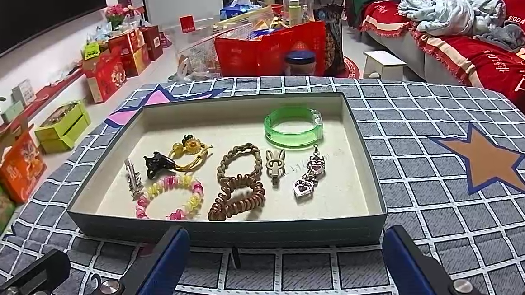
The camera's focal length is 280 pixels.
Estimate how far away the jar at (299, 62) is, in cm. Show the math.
Physical span ≈ 8.6 cm
Edges: (285, 62), (315, 62)
Span in pixels = 315 − 285 = 30 px
Distance = focal length × physical span ÷ span in pixels = 280 × 8.6 ÷ 30 = 80.3 cm
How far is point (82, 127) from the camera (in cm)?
152.6
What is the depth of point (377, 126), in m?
0.353
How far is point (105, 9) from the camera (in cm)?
231.4
